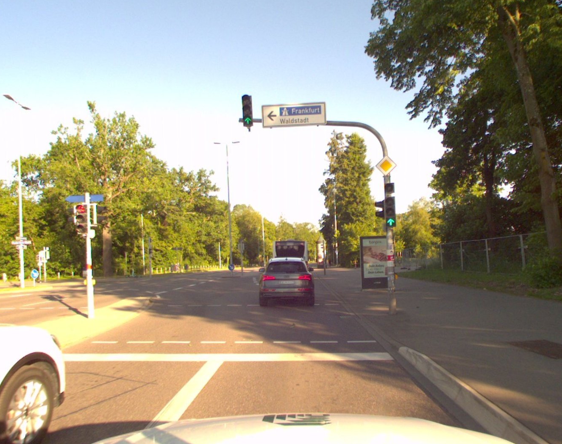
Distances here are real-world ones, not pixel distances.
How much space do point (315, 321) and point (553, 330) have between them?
204 inches

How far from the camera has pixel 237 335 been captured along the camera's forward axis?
8354mm

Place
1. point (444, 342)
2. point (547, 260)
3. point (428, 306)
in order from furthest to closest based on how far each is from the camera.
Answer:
1. point (547, 260)
2. point (428, 306)
3. point (444, 342)

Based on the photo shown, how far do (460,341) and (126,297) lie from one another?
15123mm

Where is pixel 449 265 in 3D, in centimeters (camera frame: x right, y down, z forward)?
(1160, 298, 2783)

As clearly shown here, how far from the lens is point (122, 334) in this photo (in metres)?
8.66

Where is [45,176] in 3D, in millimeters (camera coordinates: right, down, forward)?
(-30898, -5737, 55426)

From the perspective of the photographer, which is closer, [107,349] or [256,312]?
[107,349]

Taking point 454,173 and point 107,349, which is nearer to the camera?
point 107,349

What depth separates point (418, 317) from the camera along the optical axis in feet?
32.3

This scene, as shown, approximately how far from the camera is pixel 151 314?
11773 mm

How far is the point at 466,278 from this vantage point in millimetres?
20391

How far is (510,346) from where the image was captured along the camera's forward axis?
5.91m

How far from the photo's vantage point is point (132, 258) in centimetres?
6270

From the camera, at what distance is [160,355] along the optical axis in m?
6.73

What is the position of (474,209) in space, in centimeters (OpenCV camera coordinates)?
(1449, -91, 3059)

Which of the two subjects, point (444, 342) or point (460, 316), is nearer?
point (444, 342)

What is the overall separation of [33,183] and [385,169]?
236 ft

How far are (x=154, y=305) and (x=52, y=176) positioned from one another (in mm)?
49732

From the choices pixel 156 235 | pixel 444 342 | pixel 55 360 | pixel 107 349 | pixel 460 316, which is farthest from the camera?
pixel 156 235

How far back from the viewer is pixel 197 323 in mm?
10136

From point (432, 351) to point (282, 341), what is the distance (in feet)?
9.41

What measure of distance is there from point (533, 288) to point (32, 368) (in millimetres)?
13838
